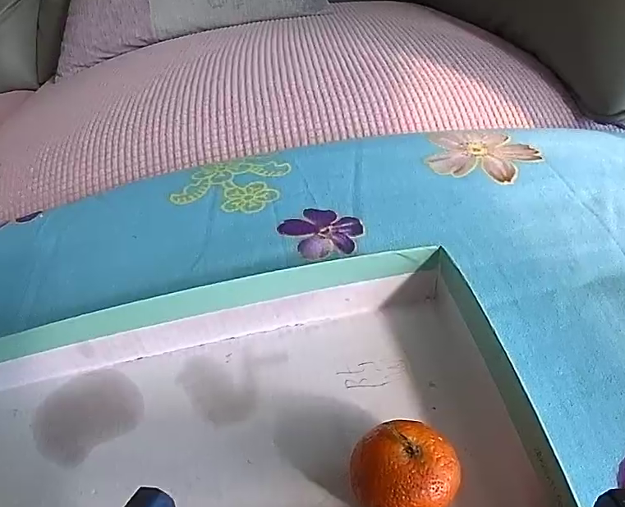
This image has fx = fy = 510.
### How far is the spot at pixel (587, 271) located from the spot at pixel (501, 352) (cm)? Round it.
10

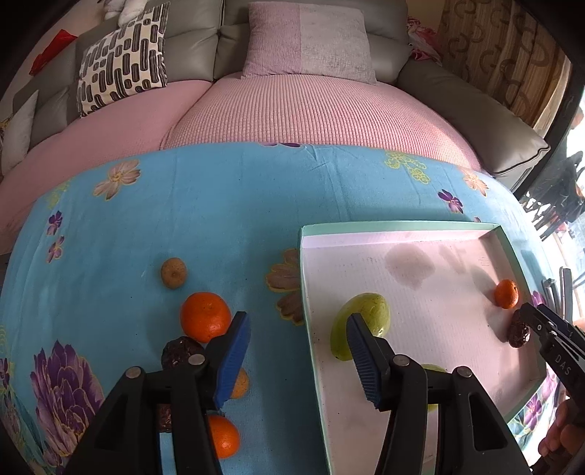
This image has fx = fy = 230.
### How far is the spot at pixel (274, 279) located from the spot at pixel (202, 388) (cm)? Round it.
13

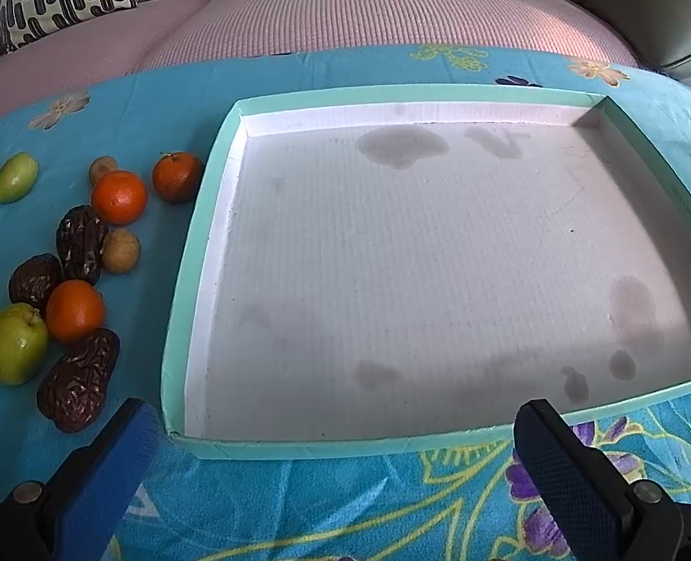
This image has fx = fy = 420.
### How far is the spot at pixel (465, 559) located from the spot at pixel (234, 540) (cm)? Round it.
9

